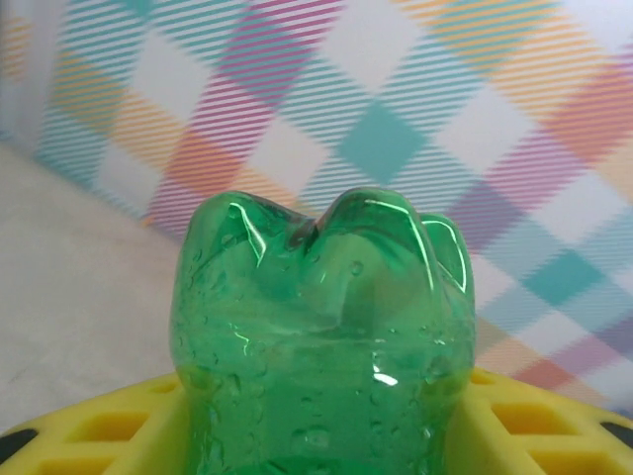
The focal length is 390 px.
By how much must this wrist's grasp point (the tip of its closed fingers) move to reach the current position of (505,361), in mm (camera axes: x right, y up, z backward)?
(353, -187, -605)

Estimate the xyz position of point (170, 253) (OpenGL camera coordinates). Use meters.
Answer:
(-0.208, -0.022, -0.576)

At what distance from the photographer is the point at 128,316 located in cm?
47.6

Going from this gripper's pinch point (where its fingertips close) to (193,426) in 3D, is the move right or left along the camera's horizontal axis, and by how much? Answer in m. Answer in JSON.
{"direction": "left", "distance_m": 0.023}

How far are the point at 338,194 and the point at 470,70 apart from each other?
0.22 m

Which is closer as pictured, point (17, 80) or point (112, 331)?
point (112, 331)

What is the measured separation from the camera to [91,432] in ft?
0.21

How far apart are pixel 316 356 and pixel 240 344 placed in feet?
0.04

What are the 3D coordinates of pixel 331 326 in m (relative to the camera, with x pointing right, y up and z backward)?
(0.004, -0.015, -0.067)

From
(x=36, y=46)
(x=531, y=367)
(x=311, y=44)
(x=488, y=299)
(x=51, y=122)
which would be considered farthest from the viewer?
(x=531, y=367)

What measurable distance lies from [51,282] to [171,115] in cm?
25.1

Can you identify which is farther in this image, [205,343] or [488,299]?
[488,299]

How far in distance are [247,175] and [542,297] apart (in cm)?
48.8

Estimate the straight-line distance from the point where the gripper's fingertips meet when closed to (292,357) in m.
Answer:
0.03

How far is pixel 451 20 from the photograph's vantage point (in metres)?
0.40

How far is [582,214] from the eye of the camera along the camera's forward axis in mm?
511

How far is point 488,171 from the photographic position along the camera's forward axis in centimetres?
49.4

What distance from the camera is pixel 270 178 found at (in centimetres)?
54.2

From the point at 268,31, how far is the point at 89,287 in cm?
37.0

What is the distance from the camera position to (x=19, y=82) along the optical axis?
506mm

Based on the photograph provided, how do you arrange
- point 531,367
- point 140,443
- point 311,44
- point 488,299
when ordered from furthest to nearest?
point 531,367
point 488,299
point 311,44
point 140,443

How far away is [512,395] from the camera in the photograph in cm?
7.0

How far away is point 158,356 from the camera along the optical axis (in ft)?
1.53

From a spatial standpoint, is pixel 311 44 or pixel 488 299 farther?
pixel 488 299

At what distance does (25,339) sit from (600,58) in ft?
2.19

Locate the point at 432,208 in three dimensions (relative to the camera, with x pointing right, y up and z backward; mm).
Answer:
(168, 42, -536)

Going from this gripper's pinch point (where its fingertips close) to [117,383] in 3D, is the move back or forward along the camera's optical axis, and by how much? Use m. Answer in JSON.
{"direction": "forward", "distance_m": 0.327}
